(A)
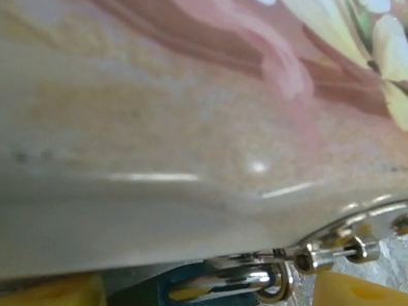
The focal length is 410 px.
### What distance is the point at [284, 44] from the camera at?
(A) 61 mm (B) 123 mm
A

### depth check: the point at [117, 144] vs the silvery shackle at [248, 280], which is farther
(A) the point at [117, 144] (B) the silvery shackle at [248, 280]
B

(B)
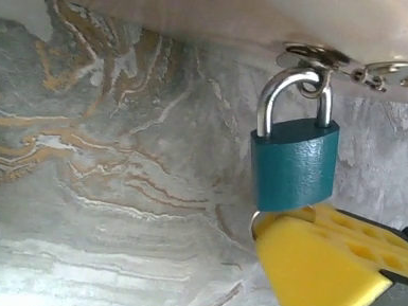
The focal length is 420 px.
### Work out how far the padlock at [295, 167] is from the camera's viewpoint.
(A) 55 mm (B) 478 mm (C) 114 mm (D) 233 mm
C

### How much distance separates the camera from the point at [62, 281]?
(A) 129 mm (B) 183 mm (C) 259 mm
A

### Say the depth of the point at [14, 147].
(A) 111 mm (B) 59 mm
A

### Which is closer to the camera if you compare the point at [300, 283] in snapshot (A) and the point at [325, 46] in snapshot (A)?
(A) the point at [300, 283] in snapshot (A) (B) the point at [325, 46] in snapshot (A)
B

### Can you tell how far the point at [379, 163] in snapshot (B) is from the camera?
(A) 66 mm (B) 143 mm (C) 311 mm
C

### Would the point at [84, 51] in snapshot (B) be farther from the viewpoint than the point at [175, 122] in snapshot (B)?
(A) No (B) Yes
A

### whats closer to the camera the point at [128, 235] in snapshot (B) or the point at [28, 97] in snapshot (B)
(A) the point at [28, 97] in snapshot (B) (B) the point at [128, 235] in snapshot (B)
A

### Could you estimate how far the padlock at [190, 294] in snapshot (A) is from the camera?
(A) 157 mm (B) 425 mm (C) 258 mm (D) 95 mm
D

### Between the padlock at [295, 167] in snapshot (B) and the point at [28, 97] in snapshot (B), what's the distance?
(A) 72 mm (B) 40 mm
A

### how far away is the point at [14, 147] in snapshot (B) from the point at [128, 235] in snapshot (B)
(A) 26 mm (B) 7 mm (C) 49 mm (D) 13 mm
C

